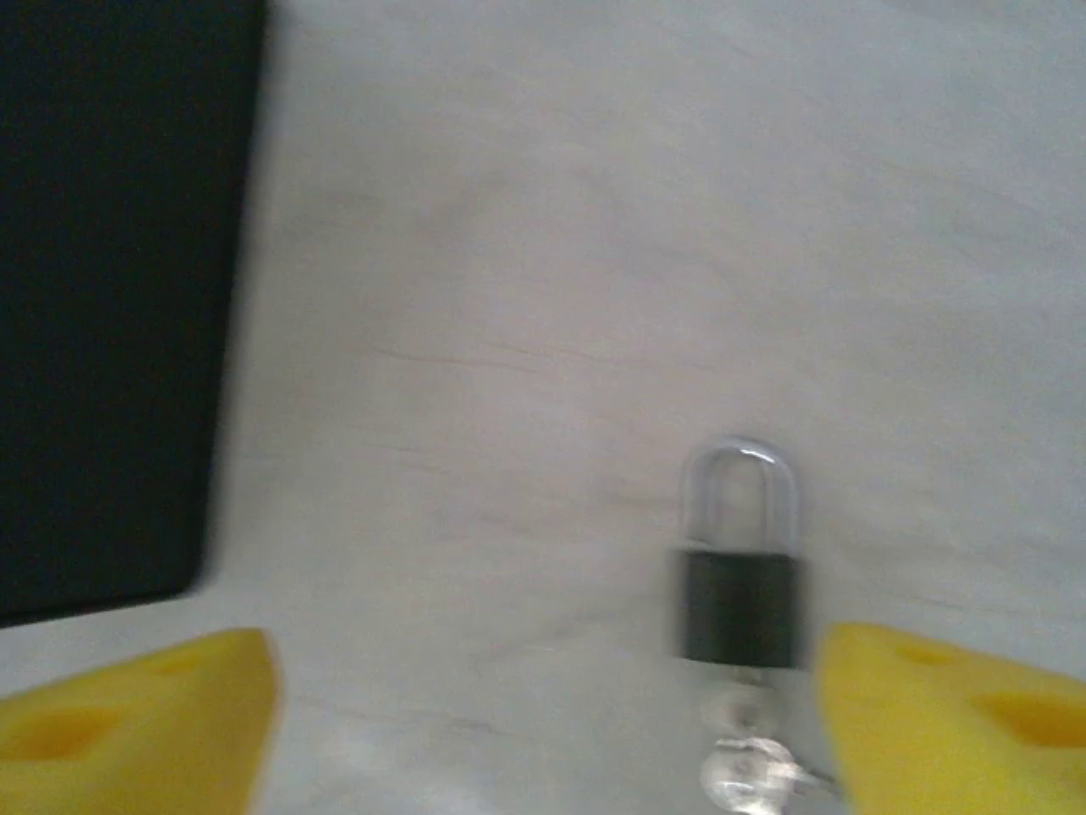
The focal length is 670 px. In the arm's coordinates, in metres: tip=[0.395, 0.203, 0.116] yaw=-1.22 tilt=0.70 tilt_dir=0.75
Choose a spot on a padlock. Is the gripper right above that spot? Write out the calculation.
Padlock: pixel (742, 586)
Going straight down, the gripper lands at: (657, 594)
Error right in the picture ≈ 0.024 m
Error up in the picture ≈ 0.003 m
Picture right, in the arm's axes = (cos(yaw), sin(yaw)) = (cos(-1.22), sin(-1.22)) = (0.344, -0.939)
Picture up, in the arm's axes = (-sin(yaw), cos(yaw)) = (0.939, 0.344)
Move = error right * picture right + error up * picture up = 0.024 * (0.344, -0.939) + 0.003 * (0.939, 0.344) = (0.011, -0.022) m
New position = tip + move = (0.395, 0.203) + (0.011, -0.022) = (0.406, 0.181) m
Distance to move = sqrt(0.011^2 + (-0.022)^2) = 0.025 m
Lined up (within 0.02 m)? 0.025 >= 0.02, so no
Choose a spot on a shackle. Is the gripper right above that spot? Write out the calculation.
Shackle: pixel (742, 484)
Going straight down, the gripper lands at: (657, 594)
Error right in the picture ≈ 0.025 m
Error up in the picture ≈ 0.030 m
Picture right, in the arm's axes = (cos(yaw), sin(yaw)) = (cos(-1.22), sin(-1.22)) = (0.344, -0.939)
Picture up, in the arm's axes = (-sin(yaw), cos(yaw)) = (0.939, 0.344)
Move = error right * picture right + error up * picture up = 0.025 * (0.344, -0.939) + 0.030 * (0.939, 0.344) = (0.037, -0.013) m
New position = tip + move = (0.395, 0.203) + (0.037, -0.013) = (0.432, 0.190) m
Distance to move = sqrt(0.037^2 + (-0.013)^2) = 0.039 m
Lined up (within 0.02 m)? 0.039 >= 0.02, so no
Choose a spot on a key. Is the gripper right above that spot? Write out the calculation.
Key: pixel (747, 773)
Going straight down, the gripper lands at: (657, 594)
Error right in the picture ≈ 0.021 m
Error up in the picture ≈ -0.046 m
Picture right, in the arm's axes = (cos(yaw), sin(yaw)) = (cos(-1.22), sin(-1.22)) = (0.344, -0.939)
Picture up, in the arm's axes = (-sin(yaw), cos(yaw)) = (0.939, 0.344)
Move = error right * picture right + error up * picture up = 0.021 * (0.344, -0.939) + (-0.046) * (0.939, 0.344) = (-0.036, -0.036) m
New position = tip + move = (0.395, 0.203) + (-0.036, -0.036) = (0.359, 0.167) m
Distance to move = sqrt((-0.036)^2 + (-0.036)^2) = 0.051 m
Lined up (within 0.02 m)? 0.051 >= 0.02, so no
